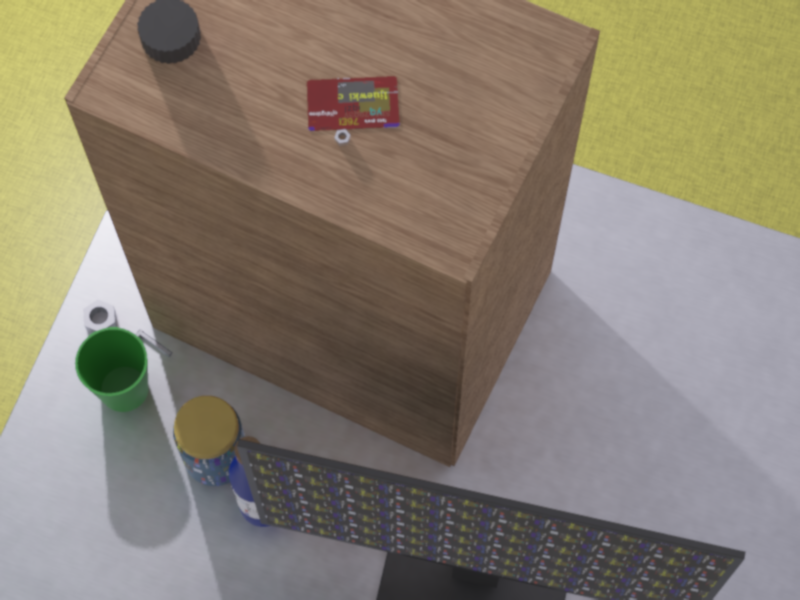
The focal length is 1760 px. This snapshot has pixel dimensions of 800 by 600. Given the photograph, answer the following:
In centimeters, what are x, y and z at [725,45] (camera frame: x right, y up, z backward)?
(57.0, 44.6, -309.3)

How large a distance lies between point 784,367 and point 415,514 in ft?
2.042

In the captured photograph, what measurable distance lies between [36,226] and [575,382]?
3.776 ft

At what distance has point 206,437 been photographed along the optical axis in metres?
2.053

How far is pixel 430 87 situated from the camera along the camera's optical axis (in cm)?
167.3

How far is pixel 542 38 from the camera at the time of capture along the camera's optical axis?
5.549 ft

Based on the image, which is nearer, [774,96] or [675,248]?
[675,248]

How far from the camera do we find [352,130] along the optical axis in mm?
1656

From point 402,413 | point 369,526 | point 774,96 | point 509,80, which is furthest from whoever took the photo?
point 774,96

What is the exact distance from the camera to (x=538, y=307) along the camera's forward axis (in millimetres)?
2245

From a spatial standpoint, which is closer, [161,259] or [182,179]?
[182,179]

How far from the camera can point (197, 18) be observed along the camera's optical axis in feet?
5.486

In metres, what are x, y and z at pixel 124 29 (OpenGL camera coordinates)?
(-0.265, 0.260, -1.696)

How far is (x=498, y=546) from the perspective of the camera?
1.872m

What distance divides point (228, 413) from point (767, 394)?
0.674m

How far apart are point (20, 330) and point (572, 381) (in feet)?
3.580

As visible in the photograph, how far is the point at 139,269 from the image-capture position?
2038 millimetres

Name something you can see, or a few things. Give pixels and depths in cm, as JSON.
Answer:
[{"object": "hex key", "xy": [153, 342], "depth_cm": 222.2}, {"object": "nut", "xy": [96, 309], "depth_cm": 223.3}]
